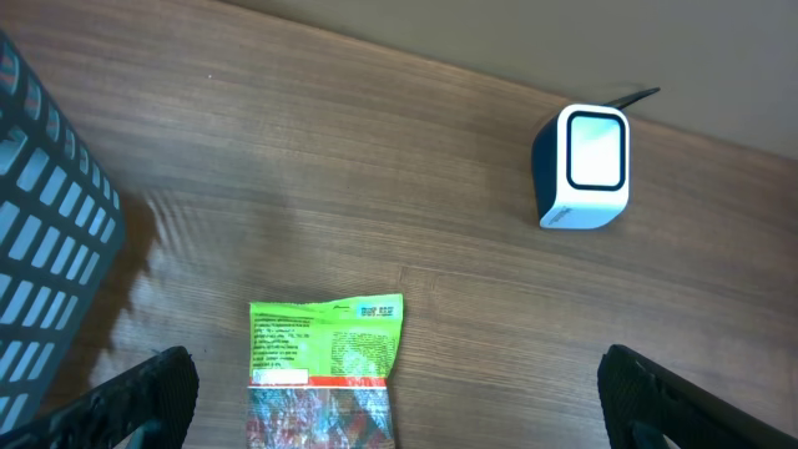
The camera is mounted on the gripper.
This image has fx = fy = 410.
**Question:** From the camera's view, to sweep the white barcode scanner away from the gripper, do you sweep to the left?
**Answer:** No

**Question:** Is a right pan the correct fix for the white barcode scanner being off-centre?
**Answer:** Yes

